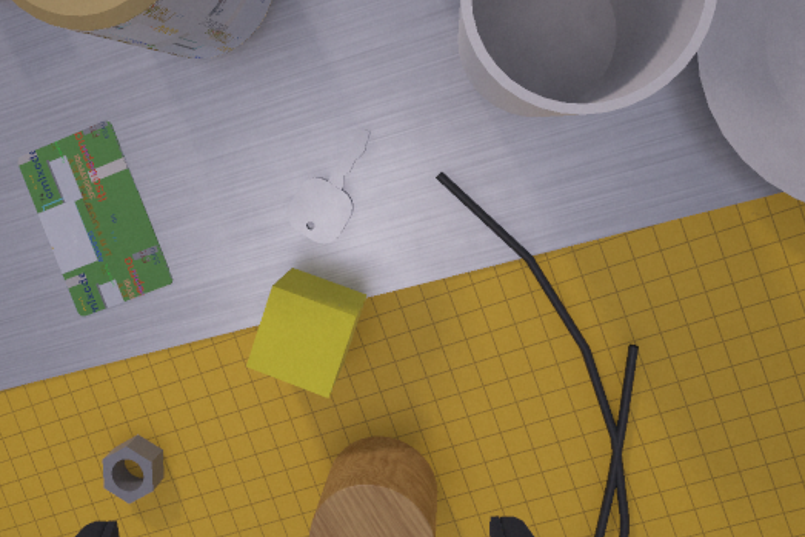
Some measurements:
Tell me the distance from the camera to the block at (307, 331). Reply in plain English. It's roughly 29.5 cm from the lens.
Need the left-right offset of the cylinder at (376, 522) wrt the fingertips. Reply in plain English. 2.0 cm to the right, approximately.
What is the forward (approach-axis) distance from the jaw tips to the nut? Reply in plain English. 18.1 cm from the fingertips.
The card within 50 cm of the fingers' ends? Yes.
